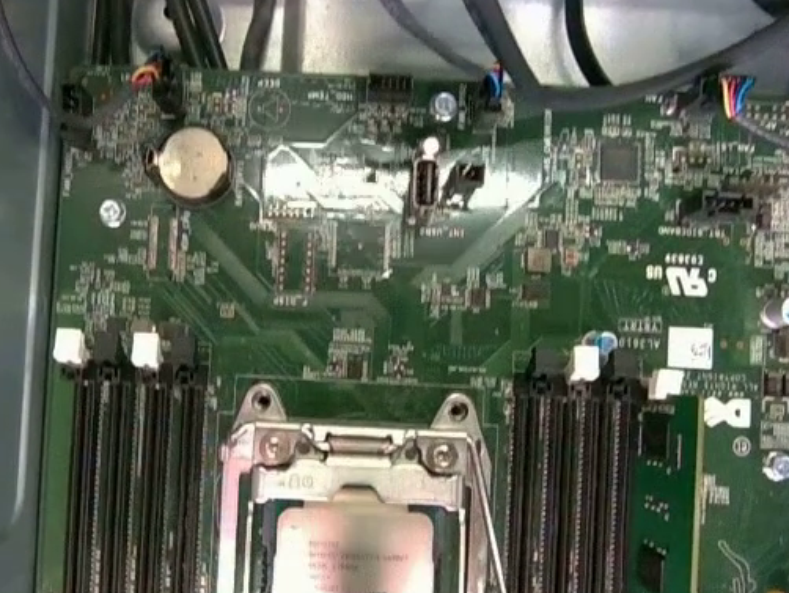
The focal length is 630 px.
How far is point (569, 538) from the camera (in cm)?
17.3
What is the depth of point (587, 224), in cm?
17.9
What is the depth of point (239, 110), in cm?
18.1
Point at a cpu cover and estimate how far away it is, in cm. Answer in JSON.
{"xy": [245, 523], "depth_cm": 17.4}
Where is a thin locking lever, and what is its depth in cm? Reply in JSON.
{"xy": [494, 556], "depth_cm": 17.4}
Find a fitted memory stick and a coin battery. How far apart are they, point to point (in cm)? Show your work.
Fitted memory stick: at (654, 570), depth ≈ 15.8 cm
Coin battery: at (189, 164), depth ≈ 17.5 cm
Offset across the image ≈ 16.4 cm
Depth offset = 17.5 - 15.8 = 1.7 cm
Total distance = sqrt(offset across the image^2 + depth offset^2) = sqrt(16.4^2 + 1.7^2) = 16.5 cm
